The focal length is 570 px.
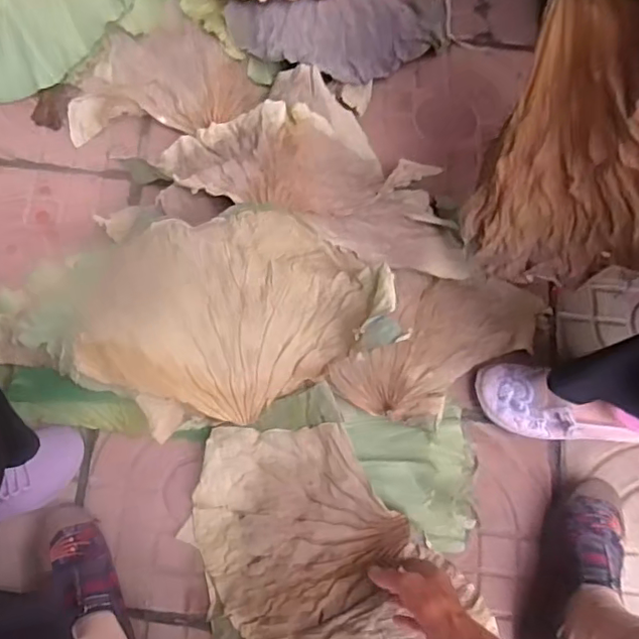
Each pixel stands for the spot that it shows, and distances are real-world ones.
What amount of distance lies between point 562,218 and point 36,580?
2.367 feet

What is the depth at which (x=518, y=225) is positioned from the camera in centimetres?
70.9

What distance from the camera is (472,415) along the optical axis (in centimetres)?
81.6

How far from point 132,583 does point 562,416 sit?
578 mm

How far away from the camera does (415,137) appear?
95.6cm

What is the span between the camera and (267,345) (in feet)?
2.281

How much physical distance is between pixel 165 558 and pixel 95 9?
779 mm

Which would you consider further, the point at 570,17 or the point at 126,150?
the point at 126,150

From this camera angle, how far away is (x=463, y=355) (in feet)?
2.689

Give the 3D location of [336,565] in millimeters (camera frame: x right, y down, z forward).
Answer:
(17, 301, 671)

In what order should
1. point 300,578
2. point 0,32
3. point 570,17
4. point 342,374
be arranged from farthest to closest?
point 0,32, point 342,374, point 300,578, point 570,17

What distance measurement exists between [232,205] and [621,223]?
405mm

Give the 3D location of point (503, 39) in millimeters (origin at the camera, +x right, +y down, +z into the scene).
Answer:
(258, -413, 1028)

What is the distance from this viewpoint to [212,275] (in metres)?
0.677

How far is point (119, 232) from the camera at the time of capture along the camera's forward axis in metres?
0.760

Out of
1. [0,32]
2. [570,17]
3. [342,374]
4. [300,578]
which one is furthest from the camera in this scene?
[0,32]

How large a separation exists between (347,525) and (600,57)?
0.510 metres

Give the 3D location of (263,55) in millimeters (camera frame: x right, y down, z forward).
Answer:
(-96, -379, 905)

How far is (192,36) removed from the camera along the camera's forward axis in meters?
0.911

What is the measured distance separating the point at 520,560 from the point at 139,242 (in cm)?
62.1

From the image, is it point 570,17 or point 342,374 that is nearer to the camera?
point 570,17

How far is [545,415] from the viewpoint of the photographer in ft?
2.585

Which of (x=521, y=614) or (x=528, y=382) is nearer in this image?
(x=521, y=614)
